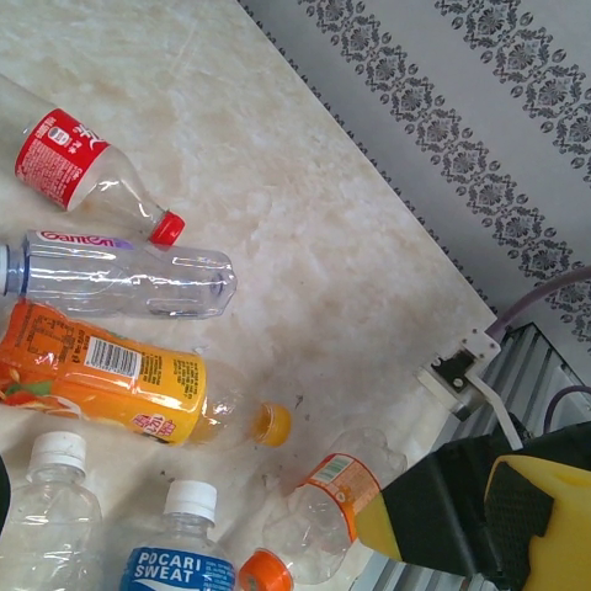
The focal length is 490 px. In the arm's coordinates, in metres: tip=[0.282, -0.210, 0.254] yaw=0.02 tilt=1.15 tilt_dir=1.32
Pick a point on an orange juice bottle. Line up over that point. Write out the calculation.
Orange juice bottle: pixel (99, 383)
Where the gripper would land: (19, 579)
Error right in the picture ≈ 0.008 m
Error up in the picture ≈ 0.095 m
Picture right, in the arm's axes = (cos(yaw), sin(yaw)) = (cos(0.02), sin(0.02)) = (1.000, 0.020)
Picture up, in the arm's axes = (-sin(yaw), cos(yaw)) = (-0.020, 1.000)
Move = error right × picture right + error up × picture up = 0.008 × (1.000, 0.020) + 0.095 × (-0.020, 1.000) = (0.006, 0.095) m
New position = tip + move = (0.282, -0.210) + (0.006, 0.095) = (0.288, -0.115) m
Distance to move = √(0.006² + 0.095²) = 0.095 m
Lined up already (within 0.02 m)? 0.095 ≥ 0.02, so no
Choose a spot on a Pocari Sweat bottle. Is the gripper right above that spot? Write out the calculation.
Pocari Sweat bottle: pixel (179, 560)
Where the gripper would land: (19, 579)
Error right in the picture ≈ 0.067 m
Error up in the picture ≈ 0.009 m
Picture right, in the arm's axes = (cos(yaw), sin(yaw)) = (cos(0.02), sin(0.02)) = (1.000, 0.020)
Picture up, in the arm's axes = (-sin(yaw), cos(yaw)) = (-0.020, 1.000)
Move = error right × picture right + error up × picture up = 0.067 × (1.000, 0.020) + 0.009 × (-0.020, 1.000) = (0.067, 0.010) m
New position = tip + move = (0.282, -0.210) + (0.067, 0.010) = (0.349, -0.200) m
Distance to move = √(0.067² + 0.010²) = 0.068 m
Lined up (within 0.02 m)? 0.068 ≥ 0.02, so no
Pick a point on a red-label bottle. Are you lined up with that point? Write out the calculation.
Red-label bottle: pixel (60, 154)
Where the gripper would land: (19, 579)
Error right in the picture ≈ -0.051 m (as if seen from straight overhead; perspective puts the point's pixel right of the landing spot)
Error up in the picture ≈ 0.255 m
Picture right, in the arm's axes = (cos(yaw), sin(yaw)) = (cos(0.02), sin(0.02)) = (1.000, 0.020)
Picture up, in the arm's axes = (-sin(yaw), cos(yaw)) = (-0.020, 1.000)
Move = error right × picture right + error up × picture up = -0.051 × (1.000, 0.020) + 0.255 × (-0.020, 1.000) = (-0.056, 0.254) m
New position = tip + move = (0.282, -0.210) + (-0.056, 0.254) = (0.226, 0.044) m
Distance to move = √((-0.056)² + 0.254²) = 0.260 m
Lined up (within 0.02 m)? 0.260 ≥ 0.02, so no
